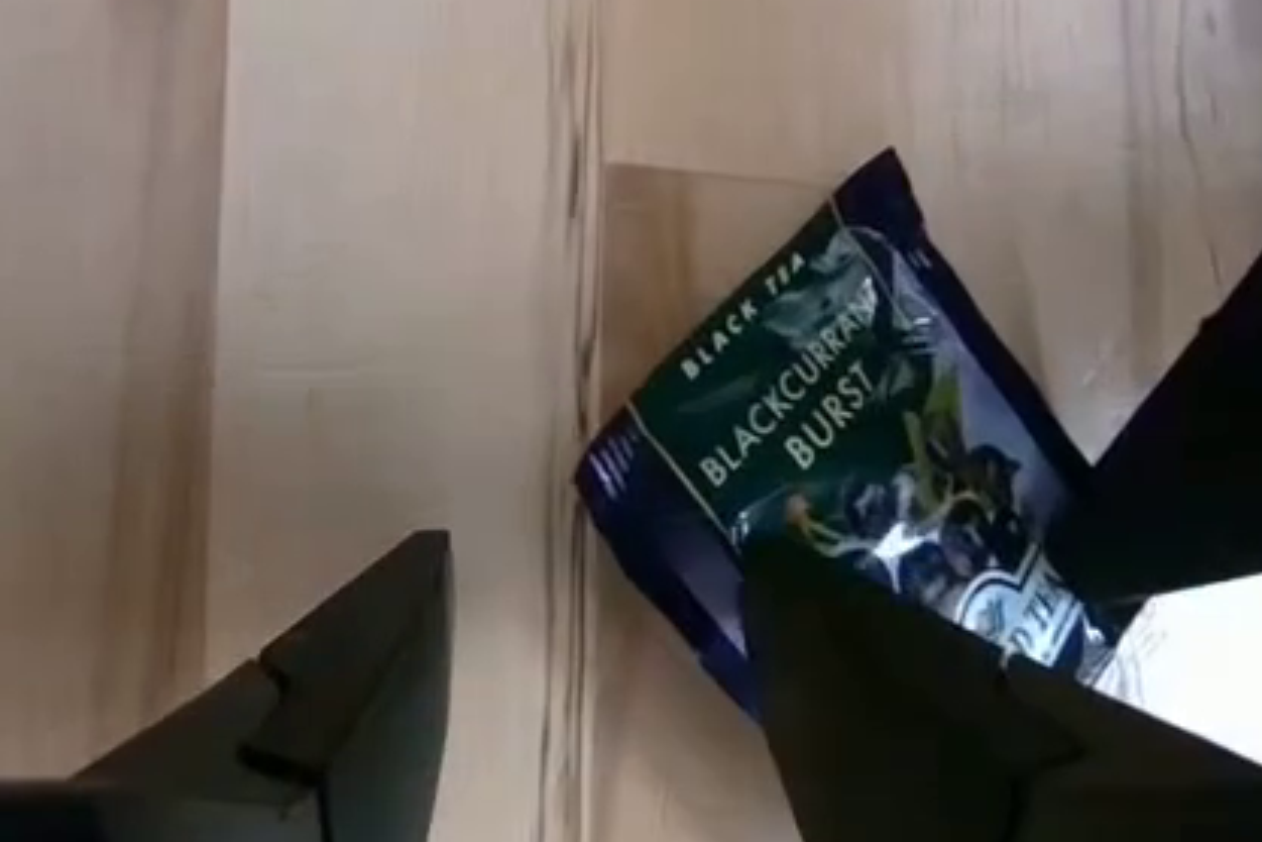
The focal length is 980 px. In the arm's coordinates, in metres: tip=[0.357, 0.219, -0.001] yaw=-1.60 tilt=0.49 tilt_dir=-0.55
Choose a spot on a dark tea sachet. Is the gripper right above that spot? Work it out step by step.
Dark tea sachet: at (842, 428)
Where the gripper would land: (613, 567)
Offset right in the image ~ 0.029 m
Offset up in the image ~ 0.016 m
Image right, in the arm's axes = (cos(yaw), sin(yaw)) = (cos(-1.60), sin(-1.60)) = (-0.029, -1.000)
Image up, in the arm's axes = (-sin(yaw), cos(yaw)) = (1.000, -0.029)
Move = offset right * image right + offset up * image up = 0.029 * (-0.029, -1.000) + 0.016 * (1.000, -0.029) = (0.015, -0.029) m
Goal = tip + move = (0.357, 0.219) + (0.015, -0.029) = (0.372, 0.190) m
Length of the move = sqrt(0.015**2 + (-0.029)**2) = 0.033 m
Lined up (within 0.02 m)? 0.033 >= 0.02, so no
